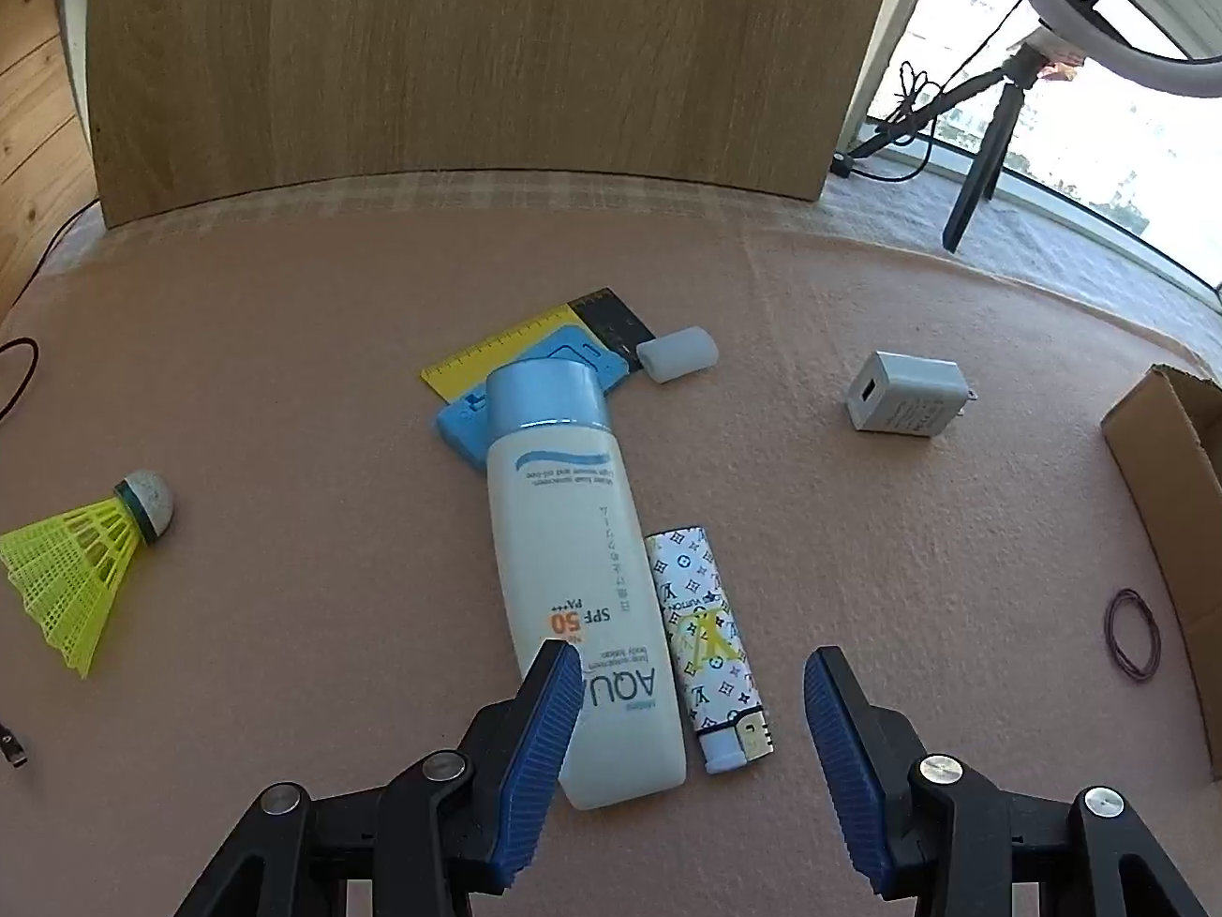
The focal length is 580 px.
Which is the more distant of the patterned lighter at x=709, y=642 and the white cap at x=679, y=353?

the white cap

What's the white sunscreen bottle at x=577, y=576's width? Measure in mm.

around 45 mm

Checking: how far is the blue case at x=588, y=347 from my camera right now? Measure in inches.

around 9.3 in

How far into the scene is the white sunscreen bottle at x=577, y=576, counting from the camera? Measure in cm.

around 16.2 cm

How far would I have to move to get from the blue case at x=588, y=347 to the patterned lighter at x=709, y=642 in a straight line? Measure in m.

around 0.134 m

